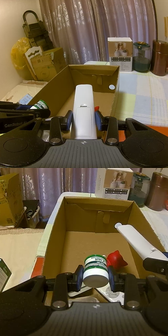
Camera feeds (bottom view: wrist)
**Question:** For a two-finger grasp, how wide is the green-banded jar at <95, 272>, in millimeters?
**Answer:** I'd say 27 mm.

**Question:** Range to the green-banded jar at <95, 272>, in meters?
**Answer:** Approximately 0.130 m.

